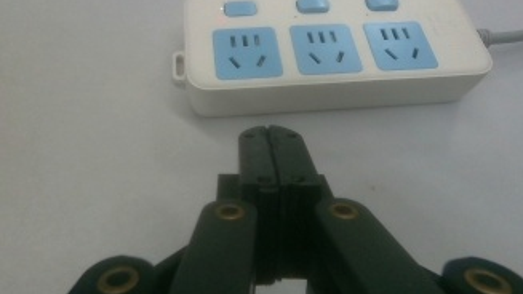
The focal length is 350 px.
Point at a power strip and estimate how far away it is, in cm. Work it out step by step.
Location: (333, 48)
Edge pixels: (175, 56), (480, 41)
Apparent size = √((480 - 175)² + (56 - 41)²) = 305 px
Physical size ≈ 17.5 cm
Distance = focal length × physical size / apparent size = 350 × 17.5 / 305 = 20.1 cm
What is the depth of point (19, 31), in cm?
22.2
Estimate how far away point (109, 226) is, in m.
0.168
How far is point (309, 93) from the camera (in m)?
0.183
